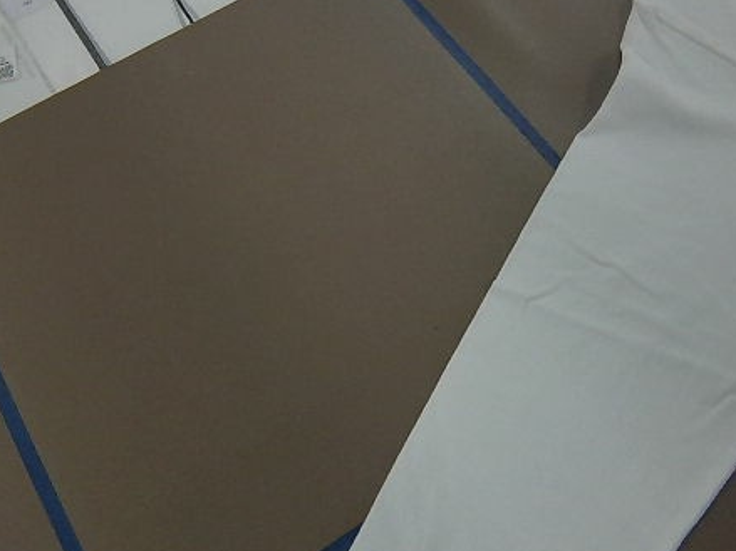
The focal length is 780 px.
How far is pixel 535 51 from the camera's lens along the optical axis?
1.953ft

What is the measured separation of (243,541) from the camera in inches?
18.17

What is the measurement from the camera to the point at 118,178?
0.567m

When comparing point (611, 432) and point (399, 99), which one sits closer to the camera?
point (611, 432)

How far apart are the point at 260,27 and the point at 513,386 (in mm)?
344

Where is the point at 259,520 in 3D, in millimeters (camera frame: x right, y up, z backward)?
(-65, -145, -466)

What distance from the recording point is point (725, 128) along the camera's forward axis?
1.832 feet

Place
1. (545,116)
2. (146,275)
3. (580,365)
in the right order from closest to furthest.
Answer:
(580,365) < (146,275) < (545,116)

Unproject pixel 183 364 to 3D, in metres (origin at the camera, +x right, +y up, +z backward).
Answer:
(-0.119, -0.058, -0.507)

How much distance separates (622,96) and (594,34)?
0.201 ft

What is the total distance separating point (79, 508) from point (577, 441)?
304 mm

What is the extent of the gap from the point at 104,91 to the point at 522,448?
1.327 ft

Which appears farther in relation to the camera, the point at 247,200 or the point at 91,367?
the point at 247,200

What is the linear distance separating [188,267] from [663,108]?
36.0cm

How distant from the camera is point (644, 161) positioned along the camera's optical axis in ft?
1.806

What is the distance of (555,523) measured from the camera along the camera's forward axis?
45.7 cm

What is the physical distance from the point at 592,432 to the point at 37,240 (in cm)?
39.5

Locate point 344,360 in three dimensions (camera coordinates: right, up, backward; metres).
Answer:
(-0.015, -0.055, -0.503)

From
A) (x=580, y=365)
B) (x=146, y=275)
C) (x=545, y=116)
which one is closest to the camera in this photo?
(x=580, y=365)

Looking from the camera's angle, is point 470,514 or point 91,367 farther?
point 91,367

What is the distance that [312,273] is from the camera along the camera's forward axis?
20.82 inches

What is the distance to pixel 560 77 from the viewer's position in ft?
1.916

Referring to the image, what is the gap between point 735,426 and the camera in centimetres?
47.4
